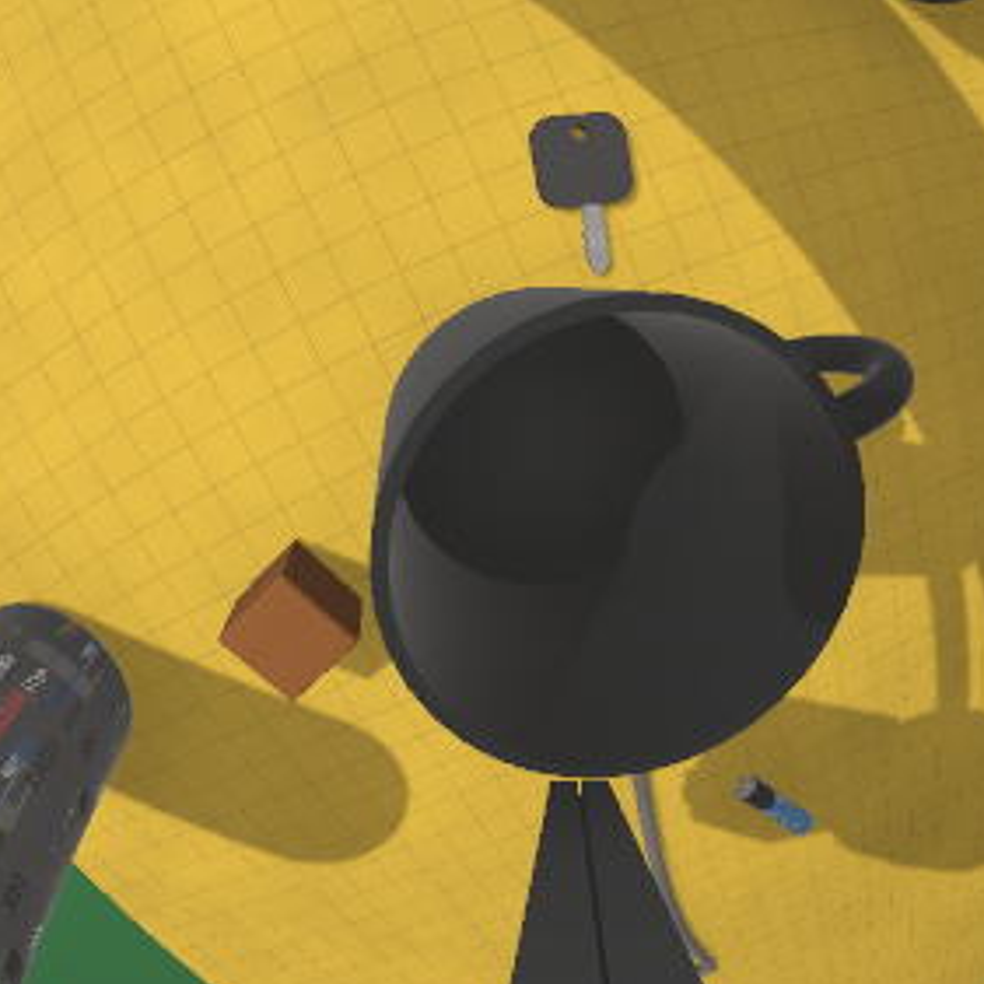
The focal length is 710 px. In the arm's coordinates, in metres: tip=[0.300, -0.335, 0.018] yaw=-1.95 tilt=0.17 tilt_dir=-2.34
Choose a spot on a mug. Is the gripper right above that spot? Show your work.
Mug: at (618, 520)
Where the gripper would land: (522, 641)
Gap right in the picture: about 0.029 m
Gap up in the picture: about 0.038 m
Picture right, in the arm's axes = (cos(yaw), sin(yaw)) = (cos(-1.95), sin(-1.95)) = (-0.370, -0.929)
Picture up, in the arm's axes = (-sin(yaw), cos(yaw)) = (0.929, -0.370)
Move = gap right * picture right + gap up * picture up = 0.029 * (-0.370, -0.929) + 0.038 * (0.929, -0.370) = (0.025, -0.041) m
Goal = tip + move = (0.300, -0.335) + (0.025, -0.041) = (0.325, -0.376) m
Length of the move = sqrt(0.025^2 + (-0.041)^2) = 0.048 m
Lined up (within 0.02 m)? 0.048 >= 0.02, so no
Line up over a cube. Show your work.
Cube: at (292, 621)
Where the gripper would land: (522, 641)
Gap right in the picture: about -0.064 m
Gap up in the picture: about 0.027 m
Picture right, in the arm's axes = (cos(yaw), sin(yaw)) = (cos(-1.95), sin(-1.95)) = (-0.370, -0.929)
Picture up, in the arm's axes = (-sin(yaw), cos(yaw)) = (0.929, -0.370)
Move = gap right * picture right + gap up * picture up = -0.064 * (-0.370, -0.929) + 0.027 * (0.929, -0.370) = (0.049, 0.049) m
Goal = tip + move = (0.300, -0.335) + (0.049, 0.049) = (0.349, -0.286) m
Length of the move = sqrt(0.049^2 + 0.049^2) = 0.069 m
Lined up before the move (within 0.02 m)? 0.069 >= 0.02, so no
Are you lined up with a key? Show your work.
Key: at (583, 173)
Where the gripper would land: (522, 641)
Gap right in the picture: about 0.019 m
Gap up in the picture: about 0.136 m
Picture right, in the arm's axes = (cos(yaw), sin(yaw)) = (cos(-1.95), sin(-1.95)) = (-0.370, -0.929)
Picture up, in the arm's axes = (-sin(yaw), cos(yaw)) = (0.929, -0.370)
Move = gap right * picture right + gap up * picture up = 0.019 * (-0.370, -0.929) + 0.136 * (0.929, -0.370) = (0.119, -0.068) m
Goal = tip + move = (0.300, -0.335) + (0.119, -0.068) = (0.419, -0.403) m
Length of the move = sqrt(0.119^2 + (-0.068)^2) = 0.137 m
Lined up (within 0.02 m)? 0.137 >= 0.02, so no
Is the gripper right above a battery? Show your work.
Battery: at (772, 803)
Where the gripper would land: (522, 641)
Gap right in the picture: about 0.095 m
Gap up in the picture: about -0.081 m
Picture right, in the arm's axes = (cos(yaw), sin(yaw)) = (cos(-1.95), sin(-1.95)) = (-0.370, -0.929)
Picture up, in the arm's axes = (-sin(yaw), cos(yaw)) = (0.929, -0.370)
Move = gap right * picture right + gap up * picture up = 0.095 * (-0.370, -0.929) + (-0.081) * (0.929, -0.370) = (-0.110, -0.058) m
Goal = tip + move = (0.300, -0.335) + (-0.110, -0.058) = (0.190, -0.393) m
Length of the move = sqrt((-0.110)^2 + (-0.058)^2) = 0.124 m
Lined up (within 0.02 m)? 0.124 >= 0.02, so no
